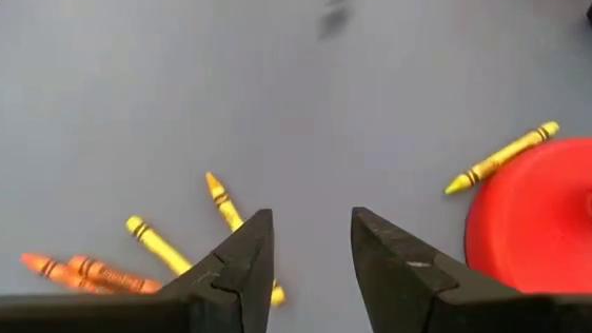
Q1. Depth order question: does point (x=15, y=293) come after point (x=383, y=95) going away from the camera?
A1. No

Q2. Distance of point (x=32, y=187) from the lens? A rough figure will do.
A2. 220 millimetres

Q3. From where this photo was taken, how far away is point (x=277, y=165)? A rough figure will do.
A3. 228 millimetres

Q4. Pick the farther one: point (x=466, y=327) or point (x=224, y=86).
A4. Point (x=224, y=86)

